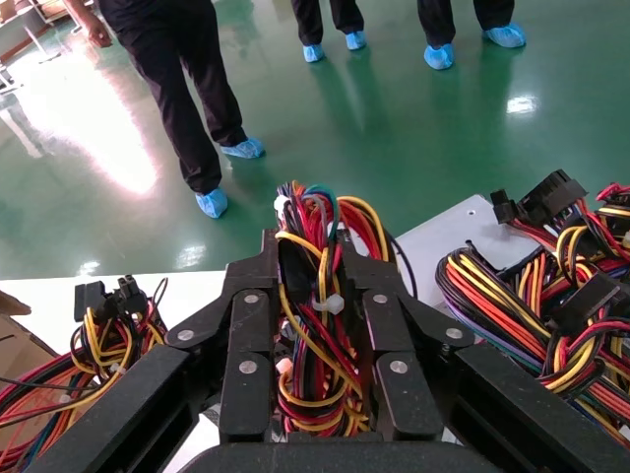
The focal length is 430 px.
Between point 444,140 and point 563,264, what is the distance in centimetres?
159.3

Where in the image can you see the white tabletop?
(153, 292)

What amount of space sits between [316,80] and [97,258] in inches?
59.54

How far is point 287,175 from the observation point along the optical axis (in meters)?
1.864

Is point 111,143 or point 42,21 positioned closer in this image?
point 111,143

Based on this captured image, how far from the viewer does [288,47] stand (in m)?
2.955

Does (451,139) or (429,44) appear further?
(429,44)

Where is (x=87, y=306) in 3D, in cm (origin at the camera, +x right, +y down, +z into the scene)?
(-12.5, 3.9, 22.5)

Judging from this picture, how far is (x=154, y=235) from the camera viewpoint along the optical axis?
73.93 inches

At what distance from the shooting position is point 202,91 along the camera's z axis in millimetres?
1805

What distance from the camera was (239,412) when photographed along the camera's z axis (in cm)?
7.5

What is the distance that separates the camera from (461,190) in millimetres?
1489

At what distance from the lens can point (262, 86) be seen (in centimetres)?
262.2

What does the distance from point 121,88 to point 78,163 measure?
4.009 ft

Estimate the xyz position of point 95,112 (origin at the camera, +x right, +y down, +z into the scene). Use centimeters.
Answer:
(-183.7, -103.6, 344.7)

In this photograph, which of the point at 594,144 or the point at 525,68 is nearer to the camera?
the point at 594,144

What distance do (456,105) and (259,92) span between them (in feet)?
3.997

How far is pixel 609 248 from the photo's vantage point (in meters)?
0.209
